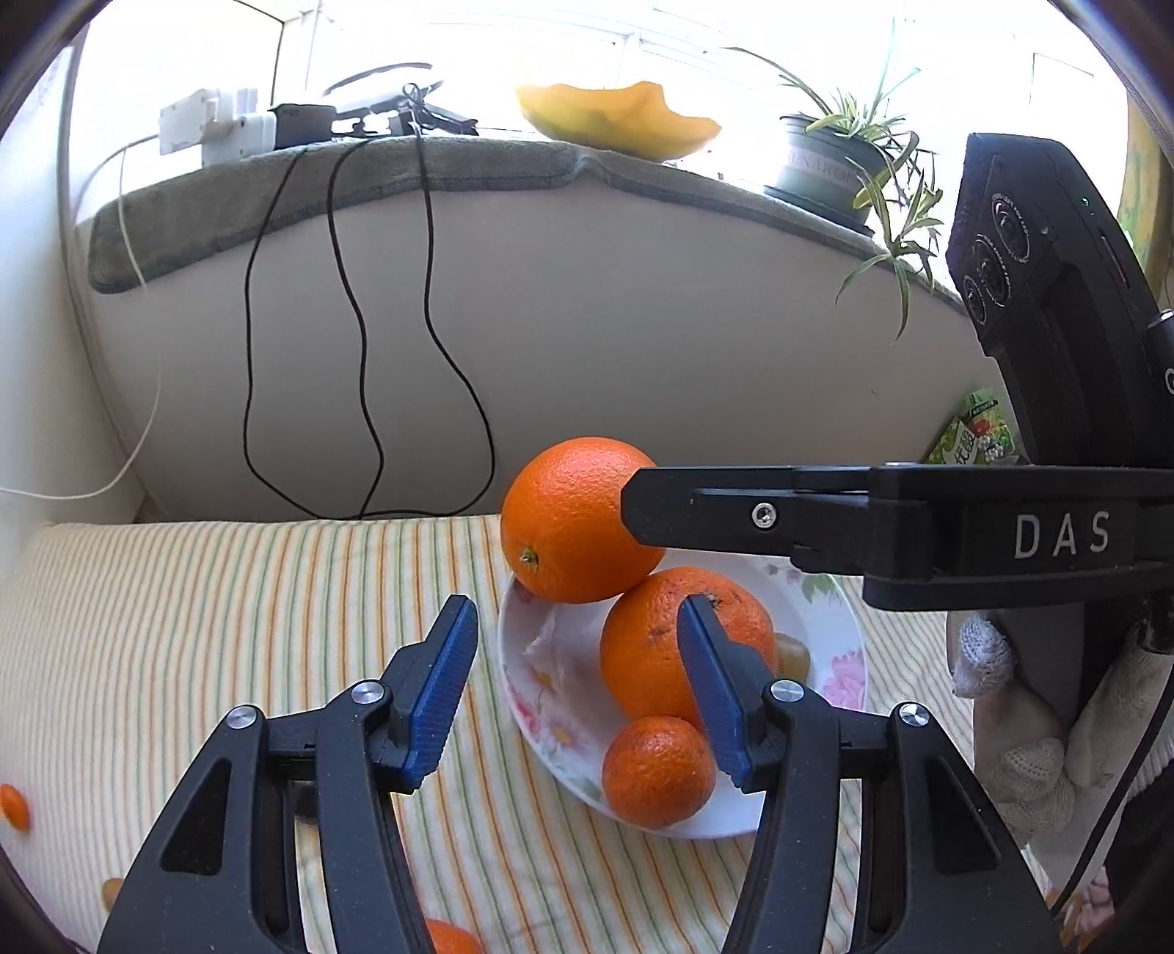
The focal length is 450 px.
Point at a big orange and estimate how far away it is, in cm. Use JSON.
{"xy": [569, 548], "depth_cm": 15.1}
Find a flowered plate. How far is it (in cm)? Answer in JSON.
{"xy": [569, 717], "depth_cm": 15.8}
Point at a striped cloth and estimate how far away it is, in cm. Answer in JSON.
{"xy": [254, 621], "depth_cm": 17.1}
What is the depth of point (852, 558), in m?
0.058
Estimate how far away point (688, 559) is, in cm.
23.5
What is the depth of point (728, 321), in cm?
37.9
